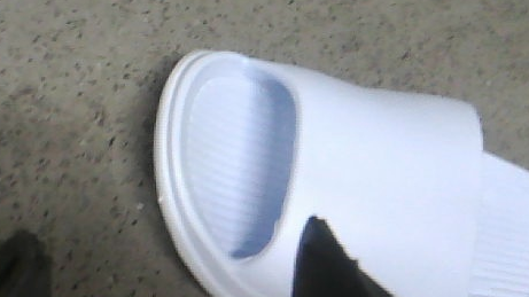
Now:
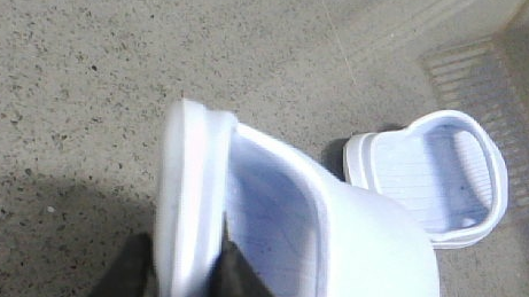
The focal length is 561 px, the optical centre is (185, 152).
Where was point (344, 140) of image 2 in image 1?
out of view
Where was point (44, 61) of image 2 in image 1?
[455, 73]
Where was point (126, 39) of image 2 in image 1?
[518, 59]
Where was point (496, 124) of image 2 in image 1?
out of view
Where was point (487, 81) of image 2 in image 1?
out of view
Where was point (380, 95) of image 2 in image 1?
out of view
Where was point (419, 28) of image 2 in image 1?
out of view
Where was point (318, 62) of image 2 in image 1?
out of view
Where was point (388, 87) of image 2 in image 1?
out of view
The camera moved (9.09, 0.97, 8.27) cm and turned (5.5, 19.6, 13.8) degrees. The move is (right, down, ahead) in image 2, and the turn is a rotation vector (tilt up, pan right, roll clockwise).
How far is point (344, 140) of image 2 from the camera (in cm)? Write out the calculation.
Match in image 1: out of view, so can't triangulate
Depth ≈ 41.2 cm
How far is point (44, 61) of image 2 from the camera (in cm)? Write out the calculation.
Match in image 1: (455, 73)
Lens distortion: small
Without the rotation = (455, 73) rotated by (-5.5, -19.6, -13.8) degrees = (228, 98)
Shift in x = 228 − 44 = 184 px
Pixels from centre = 228 − 185 = 43 px
Depth = (focal length × move right − pixels from centre × move ahead) / shift = (561 × 9.09 − 43 × 8.27) / 184 = (5099.49 − 355.61) / 184 = 4743.88 / 184 = 25.8 cm
